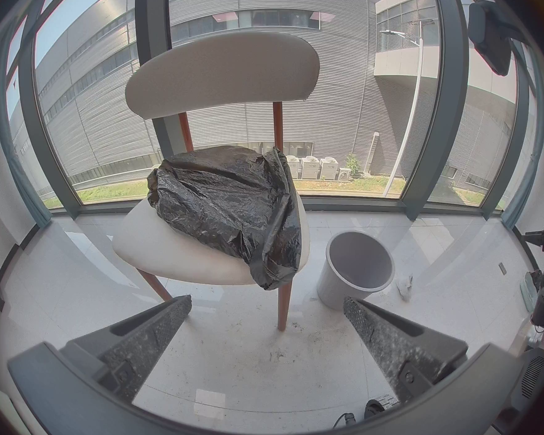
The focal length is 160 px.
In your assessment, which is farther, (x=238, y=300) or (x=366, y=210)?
(x=366, y=210)

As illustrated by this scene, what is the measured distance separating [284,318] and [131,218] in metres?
0.428

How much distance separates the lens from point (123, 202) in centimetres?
92.6

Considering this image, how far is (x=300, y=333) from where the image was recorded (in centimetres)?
42.8

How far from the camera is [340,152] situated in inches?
33.02

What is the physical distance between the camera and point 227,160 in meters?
0.344

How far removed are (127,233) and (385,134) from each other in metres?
1.162

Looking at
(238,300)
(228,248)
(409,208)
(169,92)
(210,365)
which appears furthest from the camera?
(409,208)

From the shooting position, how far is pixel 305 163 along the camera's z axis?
890mm

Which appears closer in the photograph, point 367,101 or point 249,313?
point 249,313

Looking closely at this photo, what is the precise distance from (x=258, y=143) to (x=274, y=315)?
30.99 inches

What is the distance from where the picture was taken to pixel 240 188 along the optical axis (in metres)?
0.305

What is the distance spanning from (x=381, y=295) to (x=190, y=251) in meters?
0.744

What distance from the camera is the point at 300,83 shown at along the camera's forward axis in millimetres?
279

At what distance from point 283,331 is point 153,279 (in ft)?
1.316

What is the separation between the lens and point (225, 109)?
2.239 ft

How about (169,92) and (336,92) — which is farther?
(336,92)

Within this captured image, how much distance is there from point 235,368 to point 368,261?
531 mm

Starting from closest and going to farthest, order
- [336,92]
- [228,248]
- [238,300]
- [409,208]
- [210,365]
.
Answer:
[228,248] → [210,365] → [238,300] → [336,92] → [409,208]

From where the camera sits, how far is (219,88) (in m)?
0.284

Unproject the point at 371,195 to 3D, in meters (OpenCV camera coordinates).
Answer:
(0.682, -0.154, 1.014)

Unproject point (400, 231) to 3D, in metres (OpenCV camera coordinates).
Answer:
(0.806, 0.085, 0.859)

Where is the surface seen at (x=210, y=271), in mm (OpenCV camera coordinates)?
(-81, 72, 197)
